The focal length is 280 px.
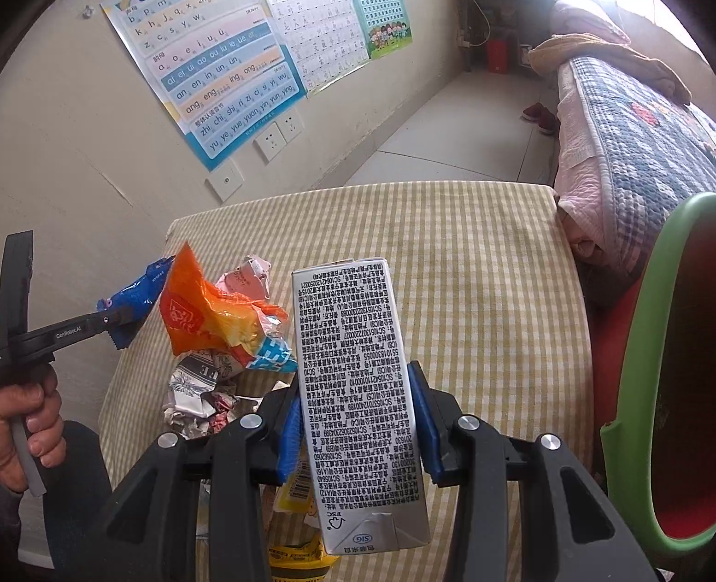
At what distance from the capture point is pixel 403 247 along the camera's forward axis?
10.30 inches

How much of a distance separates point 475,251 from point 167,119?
2.200 feet

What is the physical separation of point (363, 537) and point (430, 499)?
114mm

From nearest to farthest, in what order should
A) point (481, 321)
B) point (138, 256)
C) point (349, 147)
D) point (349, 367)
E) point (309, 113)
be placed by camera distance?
point (349, 367) < point (481, 321) < point (138, 256) < point (309, 113) < point (349, 147)

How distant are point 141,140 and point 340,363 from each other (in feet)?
2.185

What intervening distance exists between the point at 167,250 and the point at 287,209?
0.727ft

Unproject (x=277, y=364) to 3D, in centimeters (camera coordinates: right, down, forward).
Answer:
(-6.1, 5.5, 20.4)

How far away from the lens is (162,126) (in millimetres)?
440

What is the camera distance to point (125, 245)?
0.481 metres

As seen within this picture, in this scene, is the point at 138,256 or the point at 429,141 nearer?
the point at 138,256

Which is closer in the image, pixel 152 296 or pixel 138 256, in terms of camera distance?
pixel 152 296

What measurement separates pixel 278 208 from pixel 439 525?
36.8 cm

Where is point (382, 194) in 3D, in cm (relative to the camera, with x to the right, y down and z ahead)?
(2.7, -10.8, 30.3)

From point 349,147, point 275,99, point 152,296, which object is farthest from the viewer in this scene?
point 349,147

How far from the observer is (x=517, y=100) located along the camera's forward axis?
3.816ft

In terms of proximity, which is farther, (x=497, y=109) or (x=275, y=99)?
(x=497, y=109)

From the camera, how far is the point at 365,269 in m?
0.105

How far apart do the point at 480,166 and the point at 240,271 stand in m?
1.006

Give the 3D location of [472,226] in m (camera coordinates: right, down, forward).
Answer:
(0.111, -0.063, 0.254)

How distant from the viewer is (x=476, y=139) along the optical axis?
1027 millimetres

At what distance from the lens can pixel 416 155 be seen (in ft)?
3.430

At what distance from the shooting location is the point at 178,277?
176 millimetres

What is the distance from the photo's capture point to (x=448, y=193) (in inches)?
11.10
